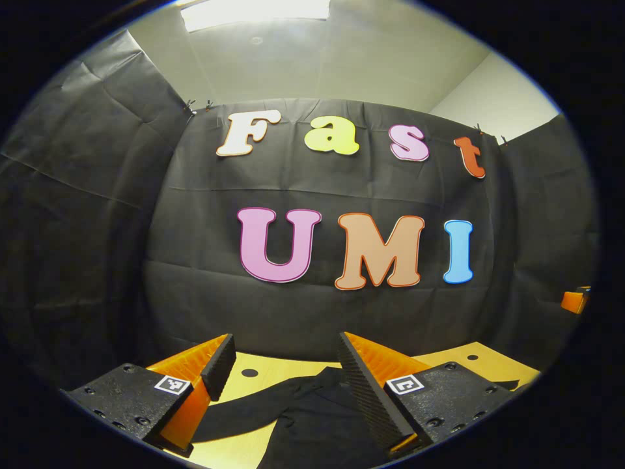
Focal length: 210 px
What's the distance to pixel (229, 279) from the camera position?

67.3 cm

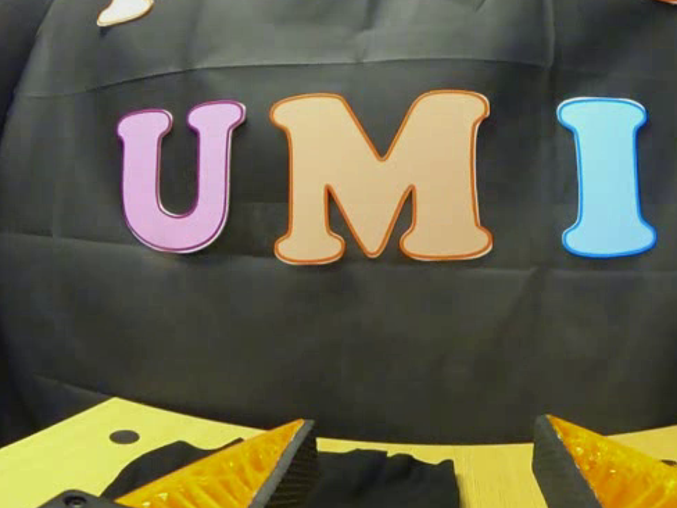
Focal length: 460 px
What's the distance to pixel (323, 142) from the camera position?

69.5 cm

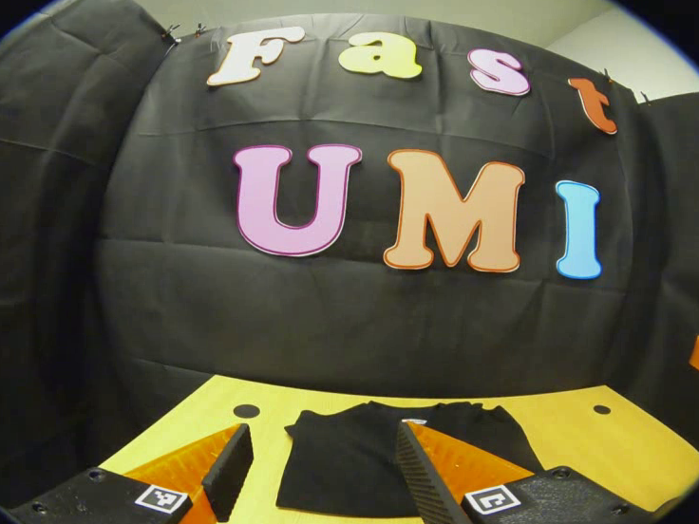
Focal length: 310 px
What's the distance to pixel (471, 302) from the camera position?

63.2 cm

